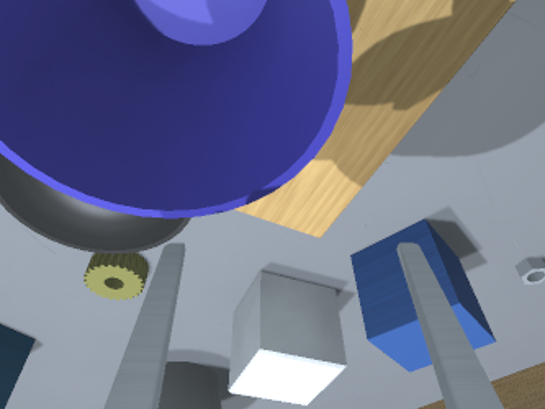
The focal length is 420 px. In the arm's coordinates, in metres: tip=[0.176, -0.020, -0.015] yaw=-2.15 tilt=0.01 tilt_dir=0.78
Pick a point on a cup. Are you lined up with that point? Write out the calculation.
Cup: pixel (131, 12)
Going straight down, the gripper lands at: (285, 135)
Offset right in the image: about -0.061 m
Offset up in the image: about 0.042 m
Image right, in the arm's axes = (cos(yaw), sin(yaw)) = (cos(-2.15), sin(-2.15)) = (-0.547, -0.837)
Image up, in the arm's axes = (-sin(yaw), cos(yaw)) = (0.837, -0.547)
Move = offset right * image right + offset up * image up = -0.061 * (-0.547, -0.837) + 0.042 * (0.837, -0.547) = (0.069, 0.028) m
New position = tip + move = (0.176, -0.020) + (0.069, 0.028) = (0.245, 0.008) m
Length of the move = sqrt(0.069^2 + 0.028^2) = 0.074 m
Lined up (within 0.02 m)? 0.074 >= 0.02, so no
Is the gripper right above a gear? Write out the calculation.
Gear: pixel (117, 267)
Going straight down, the gripper lands at: (285, 135)
Offset right in the image: about -0.094 m
Offset up in the image: about -0.106 m
Image right, in the arm's axes = (cos(yaw), sin(yaw)) = (cos(-2.15), sin(-2.15)) = (-0.547, -0.837)
Image up, in the arm's axes = (-sin(yaw), cos(yaw)) = (0.837, -0.547)
Move = offset right * image right + offset up * image up = -0.094 * (-0.547, -0.837) + (-0.106) * (0.837, -0.547) = (-0.037, 0.137) m
New position = tip + move = (0.176, -0.020) + (-0.037, 0.137) = (0.139, 0.117) m
Length of the move = sqrt((-0.037)^2 + 0.137^2) = 0.142 m
Lined up (within 0.02 m)? 0.142 >= 0.02, so no
